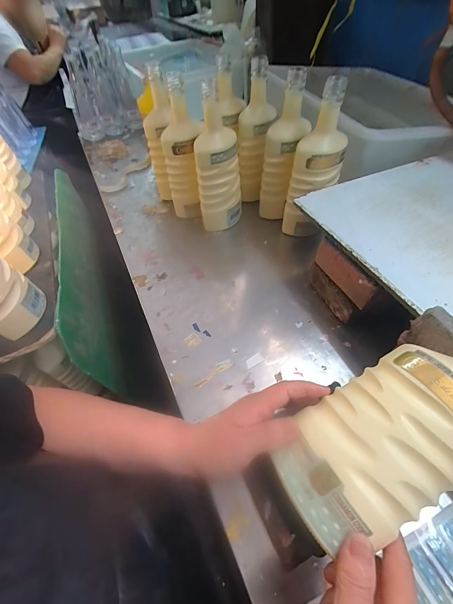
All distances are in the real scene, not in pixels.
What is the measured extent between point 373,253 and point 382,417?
8.87 inches

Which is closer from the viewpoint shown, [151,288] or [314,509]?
[314,509]

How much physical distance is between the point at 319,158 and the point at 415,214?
0.174 meters

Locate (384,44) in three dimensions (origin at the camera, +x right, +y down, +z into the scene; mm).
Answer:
(400, -651, 672)

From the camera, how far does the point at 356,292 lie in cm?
37.0

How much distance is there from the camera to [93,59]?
61.0cm

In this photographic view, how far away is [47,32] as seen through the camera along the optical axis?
2.551 ft

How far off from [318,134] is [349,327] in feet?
1.052

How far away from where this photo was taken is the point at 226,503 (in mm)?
299

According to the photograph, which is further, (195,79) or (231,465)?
(195,79)

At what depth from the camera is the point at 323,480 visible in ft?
0.683

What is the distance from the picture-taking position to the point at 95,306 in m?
0.609

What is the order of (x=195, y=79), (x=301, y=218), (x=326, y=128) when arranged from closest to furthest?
(x=326, y=128), (x=301, y=218), (x=195, y=79)

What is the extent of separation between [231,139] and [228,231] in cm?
17.9

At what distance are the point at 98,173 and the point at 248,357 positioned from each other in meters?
0.656

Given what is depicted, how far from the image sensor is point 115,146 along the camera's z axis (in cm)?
78.2

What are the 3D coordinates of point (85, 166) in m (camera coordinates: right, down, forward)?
(-0.676, -0.650, 1.272)

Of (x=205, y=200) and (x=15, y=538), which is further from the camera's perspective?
(x=205, y=200)

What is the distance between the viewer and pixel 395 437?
8.08 inches

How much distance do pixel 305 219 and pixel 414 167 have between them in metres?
0.210

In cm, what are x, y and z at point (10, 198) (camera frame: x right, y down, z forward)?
(-42.9, -20.5, 52.8)

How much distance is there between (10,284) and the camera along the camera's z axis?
390 mm

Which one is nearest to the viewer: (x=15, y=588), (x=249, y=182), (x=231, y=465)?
(x=15, y=588)
